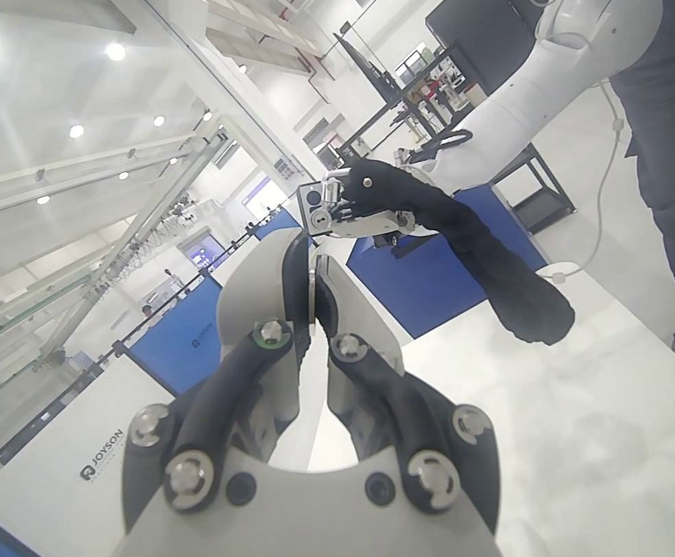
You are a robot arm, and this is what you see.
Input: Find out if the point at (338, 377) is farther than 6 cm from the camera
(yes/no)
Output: yes
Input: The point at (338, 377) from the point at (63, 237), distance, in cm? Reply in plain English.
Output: The segment joining the point at (338, 377) and the point at (63, 237) has a length of 677.8 cm.
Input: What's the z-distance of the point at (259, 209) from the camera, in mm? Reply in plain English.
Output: From the lens, the point at (259, 209) is about 6063 mm away.
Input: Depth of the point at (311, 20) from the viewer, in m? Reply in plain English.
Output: The camera is separated from the point at (311, 20) by 6.148 m.
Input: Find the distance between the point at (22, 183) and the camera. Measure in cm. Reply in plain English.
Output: The point at (22, 183) sits 382.2 cm from the camera.
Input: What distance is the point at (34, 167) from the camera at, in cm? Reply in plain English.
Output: The point at (34, 167) is at a depth of 390.8 cm.
